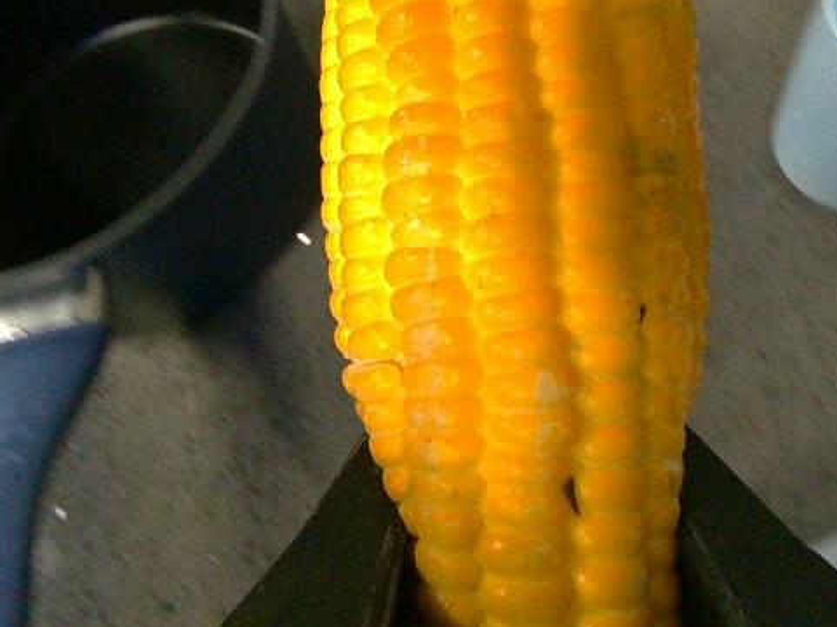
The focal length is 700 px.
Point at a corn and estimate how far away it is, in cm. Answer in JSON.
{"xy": [515, 197], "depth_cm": 6.8}
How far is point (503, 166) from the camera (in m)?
0.069
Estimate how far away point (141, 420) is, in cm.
25.4
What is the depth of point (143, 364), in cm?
26.3
